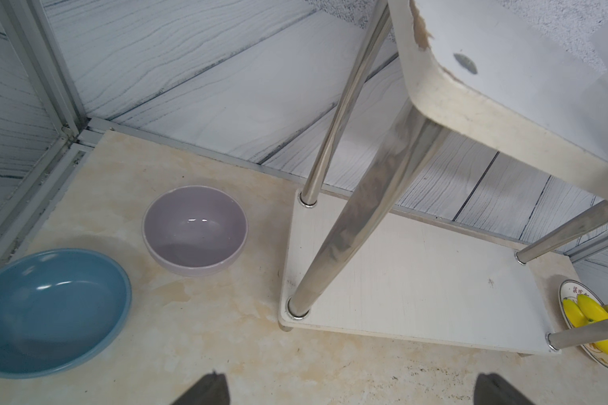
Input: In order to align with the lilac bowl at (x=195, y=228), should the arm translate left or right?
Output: left
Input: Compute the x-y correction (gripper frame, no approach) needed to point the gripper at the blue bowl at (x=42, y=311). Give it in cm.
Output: left by 30.6 cm, down by 10.3 cm
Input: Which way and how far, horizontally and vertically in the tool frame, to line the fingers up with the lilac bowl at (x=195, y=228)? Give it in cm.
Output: left by 20.1 cm, down by 7.4 cm
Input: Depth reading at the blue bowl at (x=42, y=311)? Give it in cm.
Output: 27.1 cm
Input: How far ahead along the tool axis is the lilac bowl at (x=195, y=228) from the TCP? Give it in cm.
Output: 26.1 cm
